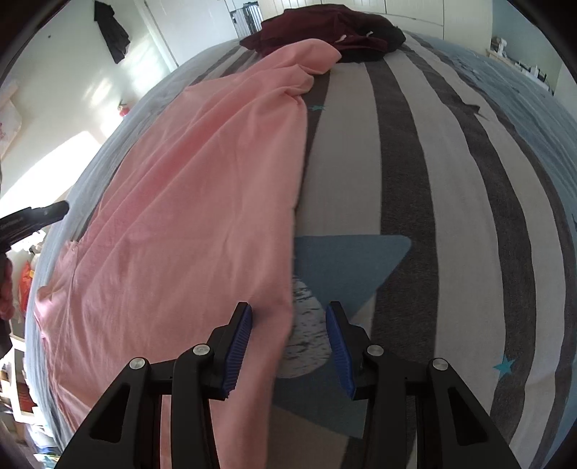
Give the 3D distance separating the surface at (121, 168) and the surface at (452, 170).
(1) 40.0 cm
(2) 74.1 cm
1
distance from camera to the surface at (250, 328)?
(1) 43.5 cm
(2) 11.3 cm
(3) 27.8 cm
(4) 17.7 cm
2
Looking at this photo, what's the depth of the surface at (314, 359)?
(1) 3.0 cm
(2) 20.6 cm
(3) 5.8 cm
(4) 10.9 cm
4
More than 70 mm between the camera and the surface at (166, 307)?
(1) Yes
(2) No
1
